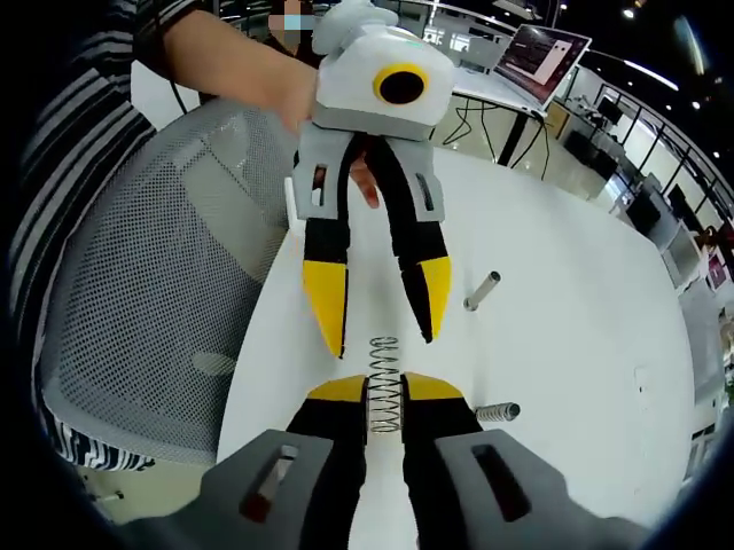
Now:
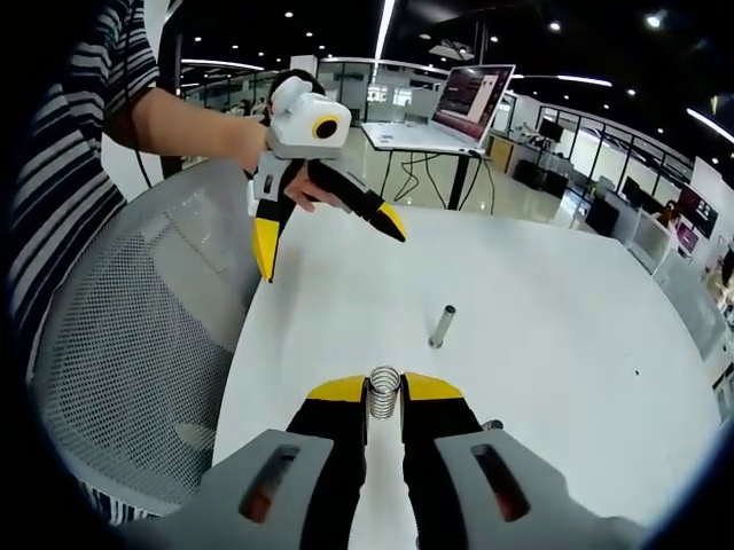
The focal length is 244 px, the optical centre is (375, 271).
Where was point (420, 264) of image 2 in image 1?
[467, 215]
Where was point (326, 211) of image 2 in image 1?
hidden
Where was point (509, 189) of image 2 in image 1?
[561, 159]
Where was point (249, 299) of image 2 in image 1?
[283, 229]
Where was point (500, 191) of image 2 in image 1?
[553, 160]
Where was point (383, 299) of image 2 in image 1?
hidden
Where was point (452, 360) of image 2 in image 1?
[485, 327]
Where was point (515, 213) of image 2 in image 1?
[561, 182]
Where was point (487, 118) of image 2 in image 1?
[555, 83]
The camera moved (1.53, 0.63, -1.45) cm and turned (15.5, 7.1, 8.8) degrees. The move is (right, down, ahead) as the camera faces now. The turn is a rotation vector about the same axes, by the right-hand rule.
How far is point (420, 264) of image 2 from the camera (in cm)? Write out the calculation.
Same point in image 1: (467, 215)
Lens distortion: small
With the camera's turn undone = (467, 215) rotated by (-15.5, -7.1, -8.8) degrees = (428, 272)
Disparity in x = 428 - 420 = 8 px, too small to triangulate
Depth by eye ~ 37.2 cm
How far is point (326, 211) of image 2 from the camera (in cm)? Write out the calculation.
Same point in image 1: hidden, so can't triangulate
Depth by eye ~ 48.8 cm
